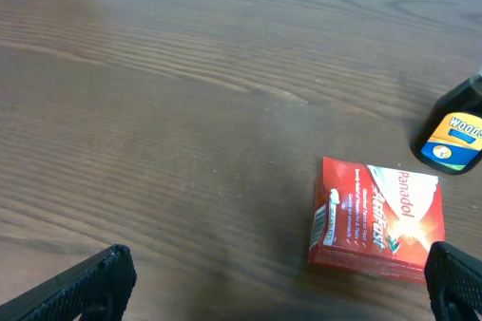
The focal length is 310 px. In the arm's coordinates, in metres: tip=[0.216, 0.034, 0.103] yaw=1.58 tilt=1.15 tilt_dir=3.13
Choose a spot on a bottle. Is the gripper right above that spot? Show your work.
Bottle: at (465, 127)
Going straight down, the gripper lands: below the image
Gap right in the image ≈ 0.145 m
Gap up in the image ≈ 0.122 m
Image right, in the arm's axes = (cos(yaw), sin(yaw)) = (cos(1.58), sin(1.58)) = (-0.009, 1.000)
Image up, in the arm's axes = (-sin(yaw), cos(yaw)) = (-1.000, -0.009)
Move = gap right × image right + gap up × image up = 0.145 × (-0.009, 1.000) + 0.122 × (-1.000, -0.009) = (-0.123, 0.144) m
Target = tip + move = (0.216, 0.034) + (-0.123, 0.144) = (0.093, 0.178) m
Distance to move = √((-0.123)² + 0.144²) = 0.189 m
Lined up (within 0.02 m)? 0.189 ≥ 0.02, so no
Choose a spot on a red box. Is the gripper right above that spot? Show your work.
Red box: at (378, 226)
Going straight down, the gripper lands: below the image
Gap right in the image ≈ 0.074 m
Gap up in the image ≈ 0.053 m
Image right, in the arm's axes = (cos(yaw), sin(yaw)) = (cos(1.58), sin(1.58)) = (-0.009, 1.000)
Image up, in the arm's axes = (-sin(yaw), cos(yaw)) = (-1.000, -0.009)
Move = gap right × image right + gap up × image up = 0.074 × (-0.009, 1.000) + 0.053 × (-1.000, -0.009) = (-0.054, 0.074) m
Target = tip + move = (0.216, 0.034) + (-0.054, 0.074) = (0.162, 0.108) m
Distance to move = √((-0.054)² + 0.074²) = 0.092 m
Lined up (within 0.02 m)? 0.092 ≥ 0.02, so no
